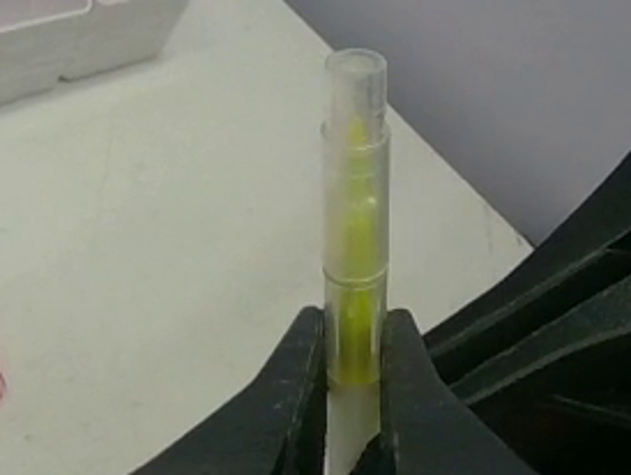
closer to viewer the spot at pixel column 282, row 326 vs the spot at pixel column 277, row 44 ... The spot at pixel column 282, row 326
the spot at pixel column 533, row 303 distance to camera ... 17 cm
the spot at pixel column 127, row 130 camera distance ... 60 cm
the spot at pixel column 127, row 130–the spot at pixel column 201, row 42 distance ... 12 cm
